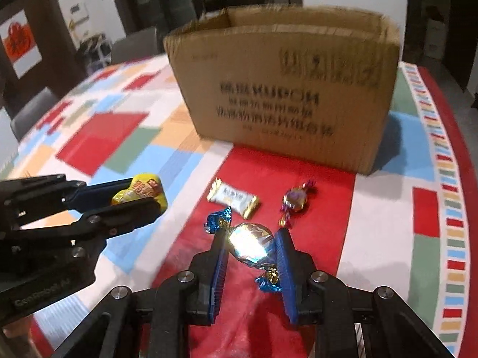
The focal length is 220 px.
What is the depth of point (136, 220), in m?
0.122
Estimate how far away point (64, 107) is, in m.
0.649
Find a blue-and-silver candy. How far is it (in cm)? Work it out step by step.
Location: (251, 242)
Edges: (237, 259), (269, 230)
Apparent size = √((269 − 237)² + (259 − 230)²) = 43 px
Real size ≈ 2.4 cm
Depth = focal length × real size ÷ apparent size = 220 × 2.4 ÷ 43 = 12.3 cm
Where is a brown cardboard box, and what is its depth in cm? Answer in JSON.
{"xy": [299, 82], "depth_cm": 17.5}
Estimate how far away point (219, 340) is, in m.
0.145
